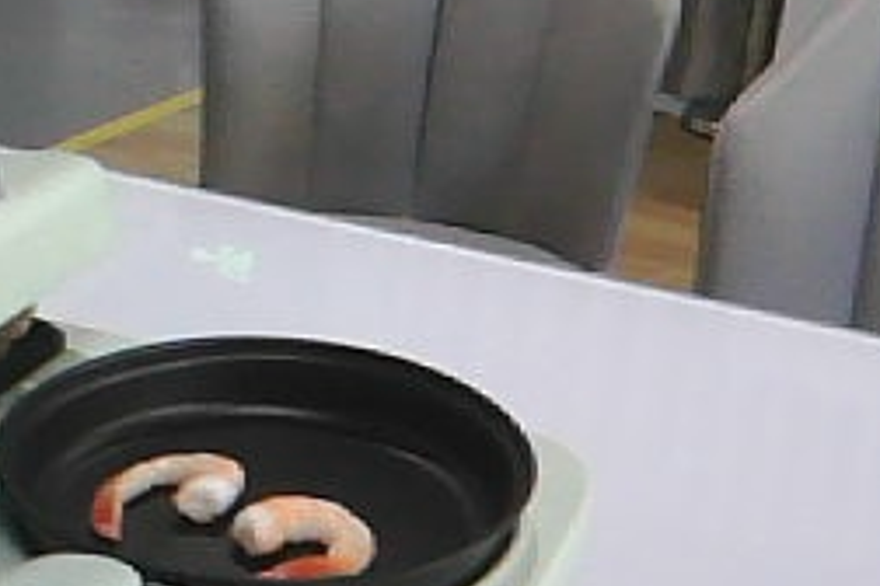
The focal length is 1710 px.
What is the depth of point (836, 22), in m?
1.32
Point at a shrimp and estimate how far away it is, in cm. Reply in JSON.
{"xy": [274, 524], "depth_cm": 51.5}
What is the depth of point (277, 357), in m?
0.60
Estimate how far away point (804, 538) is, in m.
0.69
